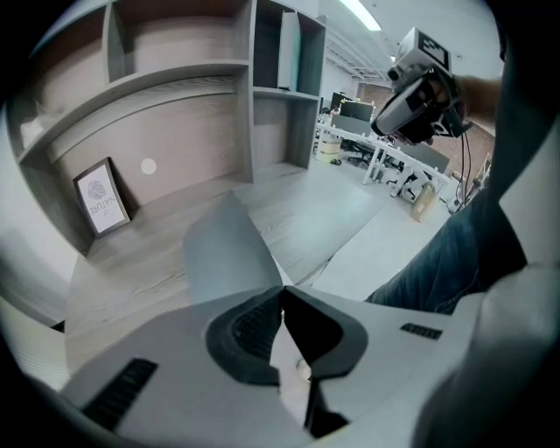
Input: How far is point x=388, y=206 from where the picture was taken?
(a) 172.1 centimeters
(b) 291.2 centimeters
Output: (a)
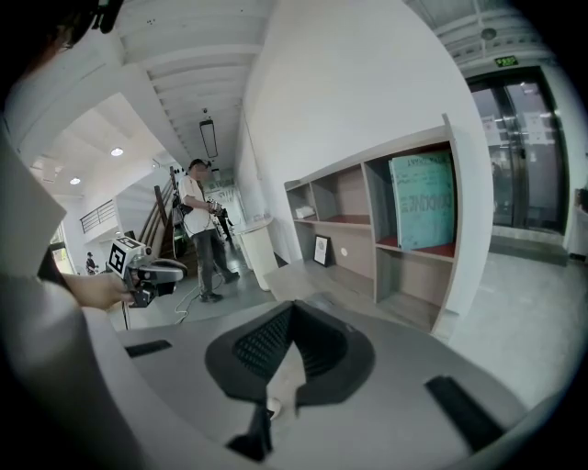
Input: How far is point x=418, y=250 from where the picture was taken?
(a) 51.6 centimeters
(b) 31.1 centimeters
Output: (b)
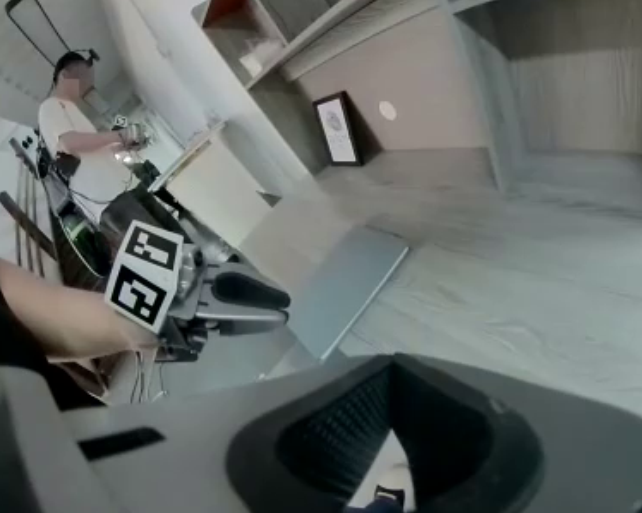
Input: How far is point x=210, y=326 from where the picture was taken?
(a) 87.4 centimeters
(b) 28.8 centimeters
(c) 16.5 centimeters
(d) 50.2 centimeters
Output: (b)
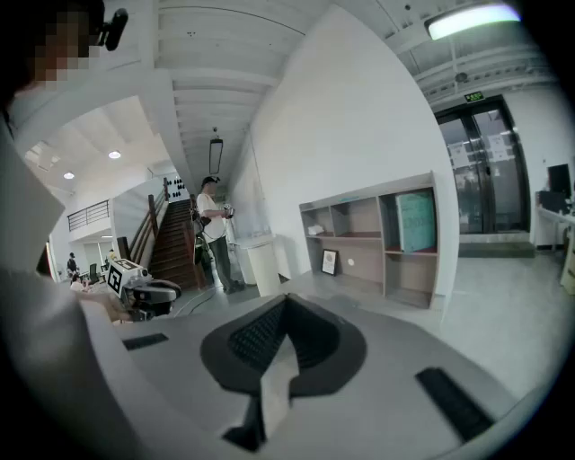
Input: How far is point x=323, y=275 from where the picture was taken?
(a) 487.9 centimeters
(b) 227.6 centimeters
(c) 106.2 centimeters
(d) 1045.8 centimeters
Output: (c)
